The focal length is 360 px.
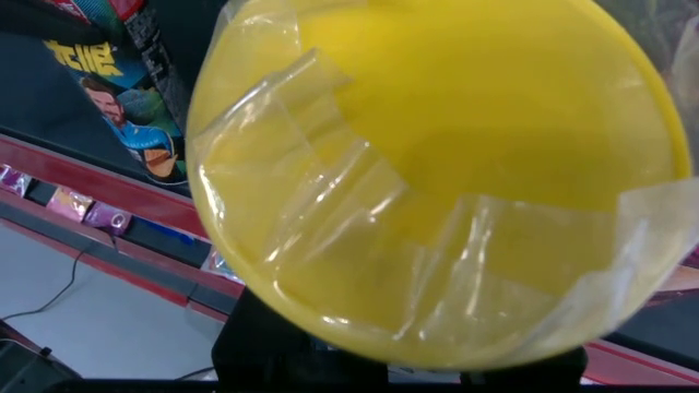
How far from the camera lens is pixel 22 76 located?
428 millimetres

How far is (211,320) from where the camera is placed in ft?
3.716

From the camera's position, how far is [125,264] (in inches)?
47.71

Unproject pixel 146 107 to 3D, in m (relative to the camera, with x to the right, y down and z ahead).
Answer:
(-0.149, -0.066, 0.260)

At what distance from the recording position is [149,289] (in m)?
1.175

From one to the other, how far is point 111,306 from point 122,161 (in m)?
1.094

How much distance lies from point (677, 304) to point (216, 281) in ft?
2.276

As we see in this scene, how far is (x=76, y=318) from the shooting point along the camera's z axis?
3.891ft

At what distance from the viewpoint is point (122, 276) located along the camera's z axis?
1.203 m

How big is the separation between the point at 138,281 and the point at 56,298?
312mm

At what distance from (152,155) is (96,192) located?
11.9 cm

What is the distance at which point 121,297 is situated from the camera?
1.198 m

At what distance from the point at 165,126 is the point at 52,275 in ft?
4.501

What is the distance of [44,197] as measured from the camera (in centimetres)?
85.7

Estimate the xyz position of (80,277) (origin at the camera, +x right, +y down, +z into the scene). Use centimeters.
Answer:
(-94.3, 27.7, 124.2)

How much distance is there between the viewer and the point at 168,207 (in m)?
0.328

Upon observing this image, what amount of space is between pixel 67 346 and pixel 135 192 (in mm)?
1186

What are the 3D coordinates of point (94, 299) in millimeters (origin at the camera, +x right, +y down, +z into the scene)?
(-866, 342, 1205)
